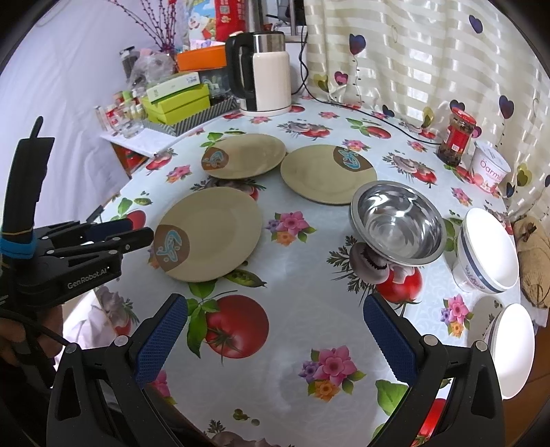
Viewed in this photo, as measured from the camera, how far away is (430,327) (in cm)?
16.9

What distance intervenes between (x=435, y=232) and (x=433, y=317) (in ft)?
0.335

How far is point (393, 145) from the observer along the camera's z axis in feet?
1.277

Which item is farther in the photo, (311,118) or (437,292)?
(311,118)

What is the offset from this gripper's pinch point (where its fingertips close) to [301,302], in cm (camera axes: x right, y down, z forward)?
(2.7, 3.3, 7.7)

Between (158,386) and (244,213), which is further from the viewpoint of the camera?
(244,213)

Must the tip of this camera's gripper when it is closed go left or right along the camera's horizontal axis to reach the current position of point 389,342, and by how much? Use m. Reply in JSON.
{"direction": "right", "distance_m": 0.050}

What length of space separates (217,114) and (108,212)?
1.325ft

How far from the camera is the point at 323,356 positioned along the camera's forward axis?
171 millimetres

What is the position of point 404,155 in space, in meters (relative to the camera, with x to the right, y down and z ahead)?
(0.275, -0.167, 0.365)

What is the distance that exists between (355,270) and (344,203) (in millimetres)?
92

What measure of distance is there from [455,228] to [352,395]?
28.5 cm

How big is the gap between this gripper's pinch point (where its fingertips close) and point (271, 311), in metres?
0.084

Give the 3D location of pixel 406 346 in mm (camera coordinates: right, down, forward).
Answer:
(51, 43, 62)

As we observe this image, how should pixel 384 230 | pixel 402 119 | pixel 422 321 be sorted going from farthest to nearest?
pixel 402 119, pixel 384 230, pixel 422 321

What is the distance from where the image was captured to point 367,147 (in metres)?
0.378

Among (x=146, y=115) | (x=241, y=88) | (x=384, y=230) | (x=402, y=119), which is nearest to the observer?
(x=384, y=230)

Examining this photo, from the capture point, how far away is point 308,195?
278mm

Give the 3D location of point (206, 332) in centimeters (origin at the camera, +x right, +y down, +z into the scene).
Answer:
(-6.9, 10.0, 19.1)

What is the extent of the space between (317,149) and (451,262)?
0.927 ft

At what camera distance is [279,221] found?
0.272 meters

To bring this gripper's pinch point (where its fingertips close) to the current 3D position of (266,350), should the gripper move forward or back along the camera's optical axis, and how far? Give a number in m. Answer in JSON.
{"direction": "forward", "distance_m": 0.050}

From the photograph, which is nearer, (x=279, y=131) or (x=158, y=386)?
(x=158, y=386)

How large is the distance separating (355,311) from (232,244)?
6.24 inches

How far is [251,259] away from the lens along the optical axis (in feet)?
0.789

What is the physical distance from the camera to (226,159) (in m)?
0.355

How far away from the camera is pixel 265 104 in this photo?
465 millimetres
